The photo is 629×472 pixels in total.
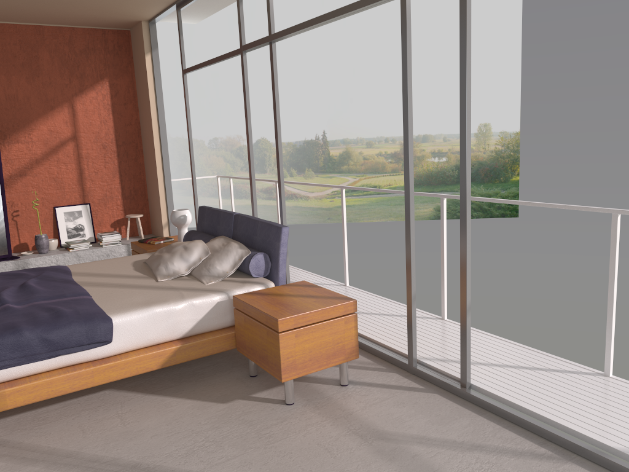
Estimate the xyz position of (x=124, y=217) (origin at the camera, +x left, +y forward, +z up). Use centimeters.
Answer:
(273, 782, 26)

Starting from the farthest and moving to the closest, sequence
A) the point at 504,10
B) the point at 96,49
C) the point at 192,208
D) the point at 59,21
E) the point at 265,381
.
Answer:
the point at 192,208 > the point at 504,10 > the point at 96,49 > the point at 59,21 > the point at 265,381

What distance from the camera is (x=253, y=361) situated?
3468mm

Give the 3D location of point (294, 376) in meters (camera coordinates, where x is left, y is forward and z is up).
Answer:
(0.12, 3.21, -0.83)

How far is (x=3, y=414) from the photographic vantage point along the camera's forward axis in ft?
10.9

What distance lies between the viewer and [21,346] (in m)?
3.02

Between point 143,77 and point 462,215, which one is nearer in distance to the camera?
point 462,215

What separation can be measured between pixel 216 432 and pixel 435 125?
2173cm

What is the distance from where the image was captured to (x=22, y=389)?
3028mm

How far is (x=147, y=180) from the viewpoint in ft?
25.9

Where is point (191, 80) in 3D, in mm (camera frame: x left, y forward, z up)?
(5437, 24047, 6874)

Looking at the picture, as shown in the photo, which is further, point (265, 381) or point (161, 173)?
point (161, 173)

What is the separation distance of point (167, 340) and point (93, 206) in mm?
4702

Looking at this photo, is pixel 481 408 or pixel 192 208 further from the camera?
pixel 192 208

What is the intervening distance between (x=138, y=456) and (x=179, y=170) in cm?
2306

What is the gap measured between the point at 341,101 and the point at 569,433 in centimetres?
2179

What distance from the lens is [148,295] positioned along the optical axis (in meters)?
3.70

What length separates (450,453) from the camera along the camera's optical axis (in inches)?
106

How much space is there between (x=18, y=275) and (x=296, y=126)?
796 inches

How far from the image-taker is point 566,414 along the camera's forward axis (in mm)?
2866

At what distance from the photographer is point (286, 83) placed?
23.6m

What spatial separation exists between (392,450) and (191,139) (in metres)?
4.84

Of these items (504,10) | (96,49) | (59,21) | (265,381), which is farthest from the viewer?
(504,10)
